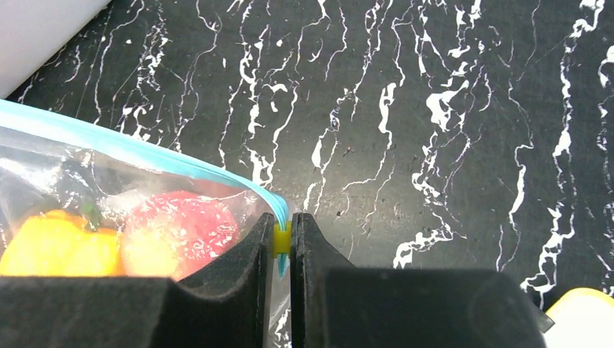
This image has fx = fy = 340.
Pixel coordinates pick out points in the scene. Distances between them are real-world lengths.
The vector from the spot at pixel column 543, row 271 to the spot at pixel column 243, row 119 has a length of 0.320 metres.
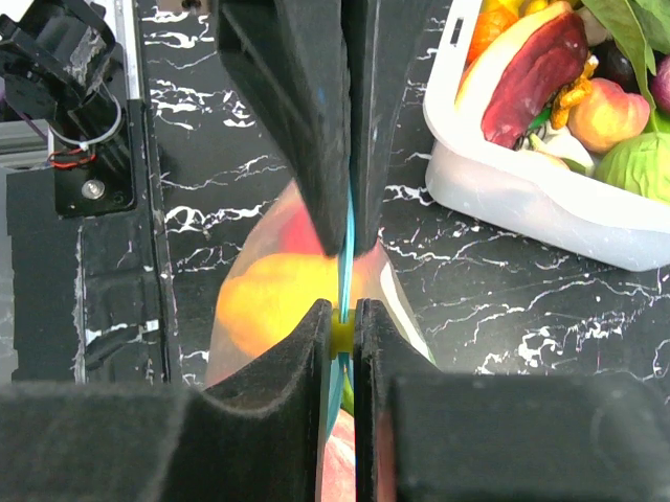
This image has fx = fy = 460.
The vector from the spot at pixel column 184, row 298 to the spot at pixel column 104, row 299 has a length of 0.070 metres.
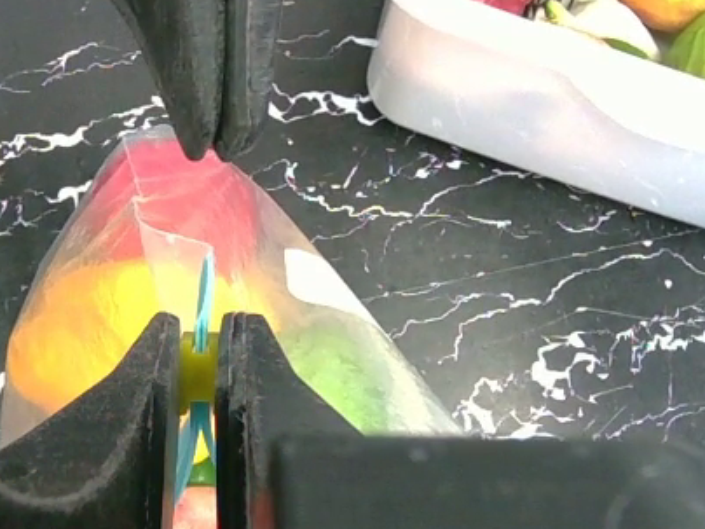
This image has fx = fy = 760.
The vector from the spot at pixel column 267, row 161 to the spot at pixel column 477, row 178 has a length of 0.129 metres.
